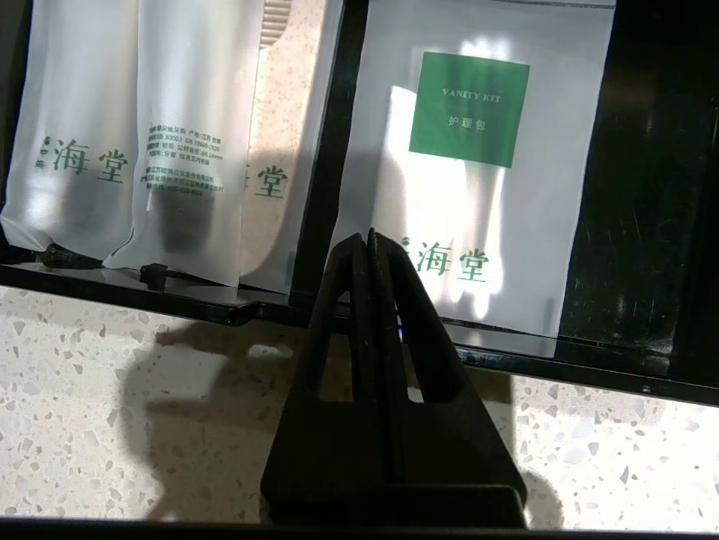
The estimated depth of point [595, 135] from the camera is 6 in.
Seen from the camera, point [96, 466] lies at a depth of 6 in.
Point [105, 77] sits 6 in from the camera.
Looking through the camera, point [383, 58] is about 6 in away.
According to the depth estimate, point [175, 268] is 6 in from the camera.
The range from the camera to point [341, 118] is 6 in.
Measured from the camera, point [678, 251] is 6 in away.
